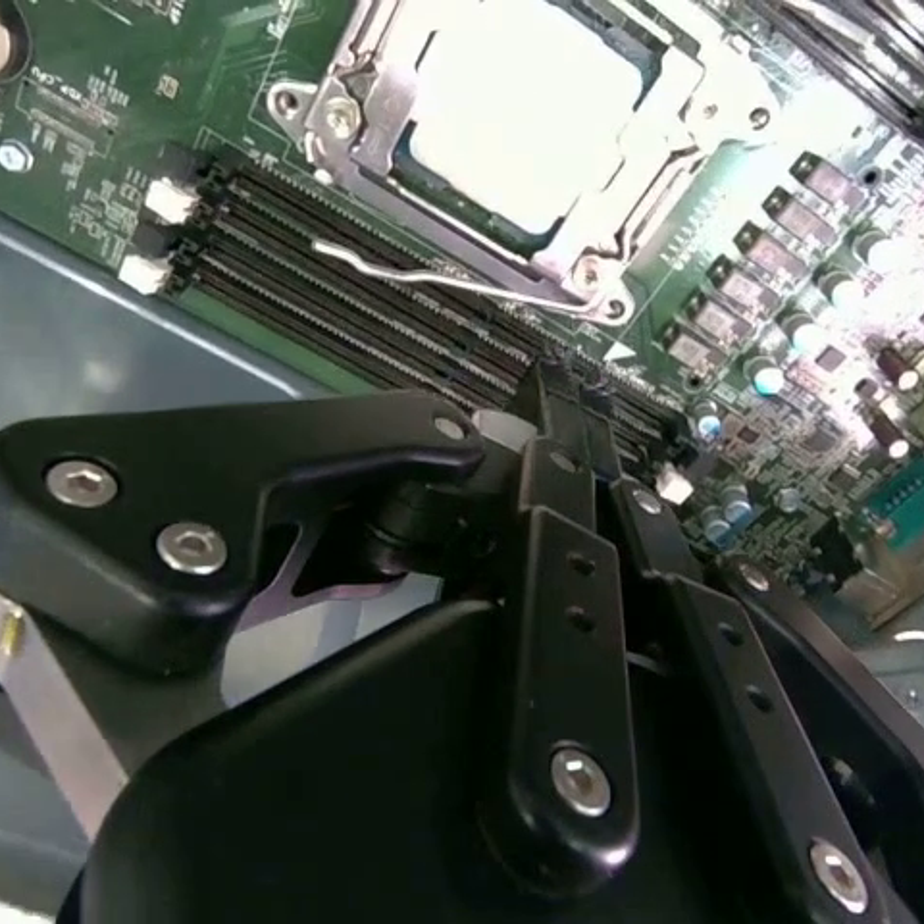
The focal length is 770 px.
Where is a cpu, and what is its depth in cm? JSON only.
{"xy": [513, 106], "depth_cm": 16.8}
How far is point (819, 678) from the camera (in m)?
0.102
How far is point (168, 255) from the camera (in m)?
0.183
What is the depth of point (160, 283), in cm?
18.6
